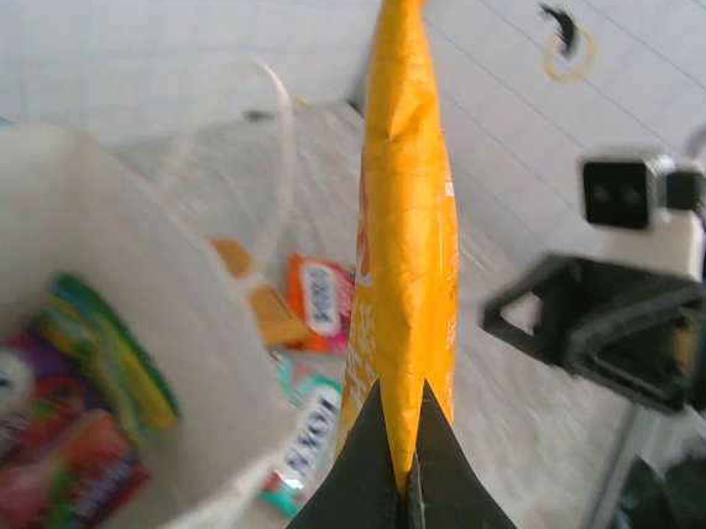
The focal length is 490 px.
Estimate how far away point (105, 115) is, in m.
0.599
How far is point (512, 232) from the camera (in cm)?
89.2
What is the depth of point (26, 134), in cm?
24.6
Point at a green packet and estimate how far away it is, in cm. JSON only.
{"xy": [80, 324], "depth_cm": 33.7}
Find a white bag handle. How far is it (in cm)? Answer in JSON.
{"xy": [179, 152], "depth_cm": 65.5}
